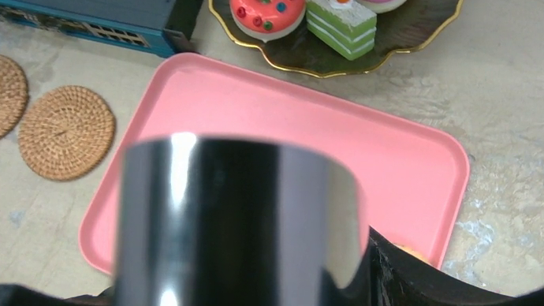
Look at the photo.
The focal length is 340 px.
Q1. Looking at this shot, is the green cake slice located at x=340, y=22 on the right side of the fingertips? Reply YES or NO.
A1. YES

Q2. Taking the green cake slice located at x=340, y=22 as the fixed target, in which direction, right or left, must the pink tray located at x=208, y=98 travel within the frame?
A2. right

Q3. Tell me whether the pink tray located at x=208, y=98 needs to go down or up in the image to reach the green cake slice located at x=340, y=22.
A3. up

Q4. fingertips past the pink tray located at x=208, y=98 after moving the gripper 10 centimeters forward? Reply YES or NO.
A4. NO

